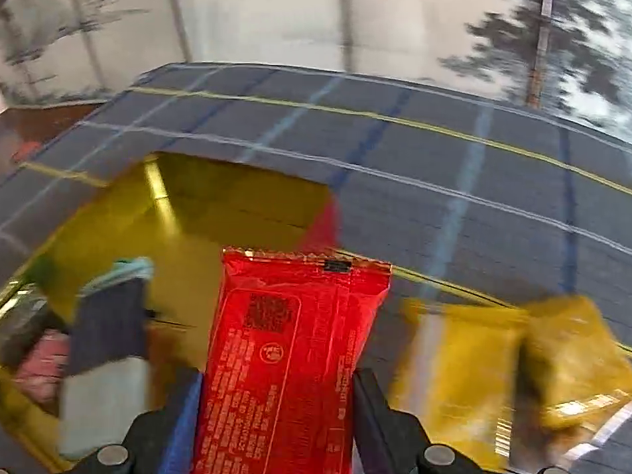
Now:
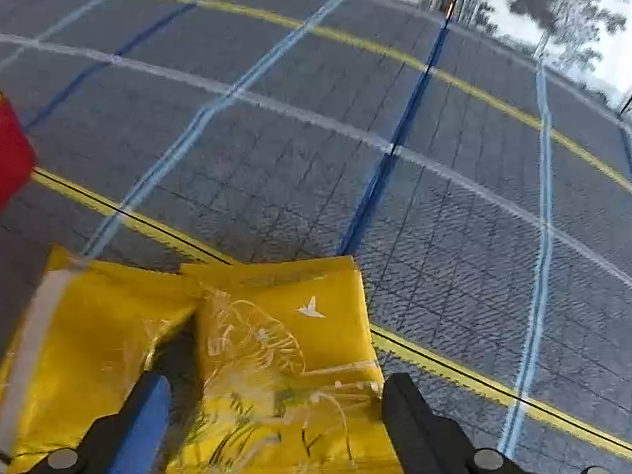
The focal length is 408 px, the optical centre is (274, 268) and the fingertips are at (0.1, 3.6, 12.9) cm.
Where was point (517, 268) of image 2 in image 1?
out of view
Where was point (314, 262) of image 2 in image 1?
[557, 297]
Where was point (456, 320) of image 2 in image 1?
[630, 325]
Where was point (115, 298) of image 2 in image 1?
[480, 325]
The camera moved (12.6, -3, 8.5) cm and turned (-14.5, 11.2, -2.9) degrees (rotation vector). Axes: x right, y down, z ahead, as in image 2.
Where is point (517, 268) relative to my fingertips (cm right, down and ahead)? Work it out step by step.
Same point in image 1: out of view, so can't triangulate
Estimated depth ≈ 18.7 cm
Right of the camera ≈ 12.8 cm
Down from the camera ≈ 0.0 cm
From the fingertips = (right, down, depth) - fingertips = (12.8, 0.0, 18.7) - (0.1, 3.6, 12.9) = (12.7, -3.6, 5.8) cm
Would the fingertips close on that exact spot? no
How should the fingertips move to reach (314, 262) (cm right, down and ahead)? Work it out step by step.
Same point in image 1: (557, 297)
Lens distortion: too large to triangulate
Estimated depth ≈ 16.6 cm
Right of the camera = (x - centre x) × depth / focal length = (314 - 274) × 16.6 / 408 = 1.6 cm
Down from the camera = (y - centre y) × depth / focal length = (262 - 268) × 16.6 / 408 = -0.2 cm
From the fingertips = (right, down, depth) - fingertips = (1.6, -0.2, 16.6) - (0.1, 3.6, 12.9) = (1.5, -3.8, 3.7) cm
Would the fingertips close on that exact spot? no
